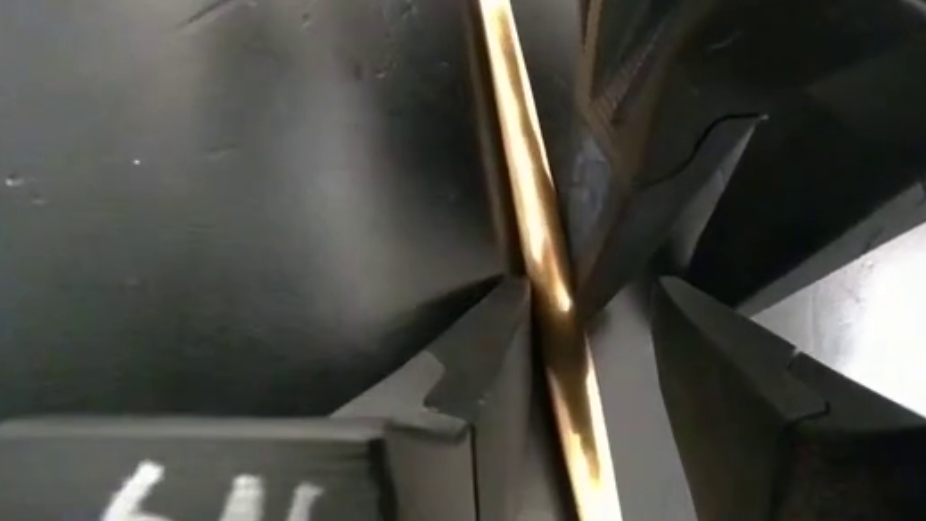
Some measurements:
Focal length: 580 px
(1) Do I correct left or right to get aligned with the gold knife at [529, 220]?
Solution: left
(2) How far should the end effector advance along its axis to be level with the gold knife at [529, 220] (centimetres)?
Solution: 0.5cm
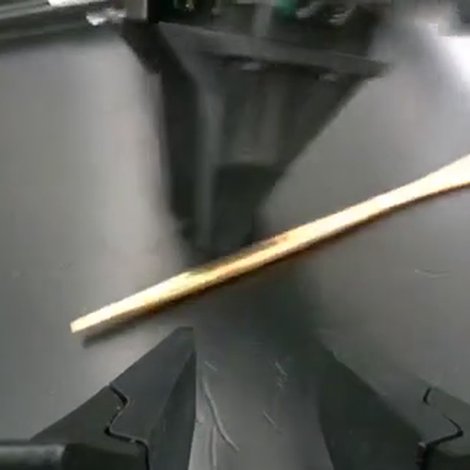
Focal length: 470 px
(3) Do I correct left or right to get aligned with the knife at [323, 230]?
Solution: right
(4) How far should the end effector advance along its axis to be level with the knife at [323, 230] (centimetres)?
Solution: 7.4cm
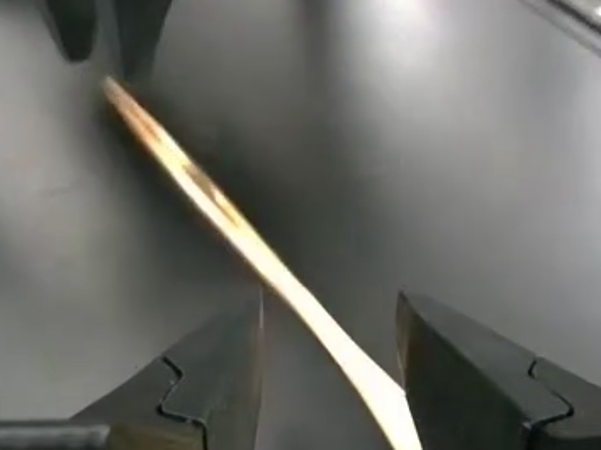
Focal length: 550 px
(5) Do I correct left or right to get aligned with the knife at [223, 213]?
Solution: left
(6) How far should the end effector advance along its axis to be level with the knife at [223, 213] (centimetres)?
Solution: 6.9cm
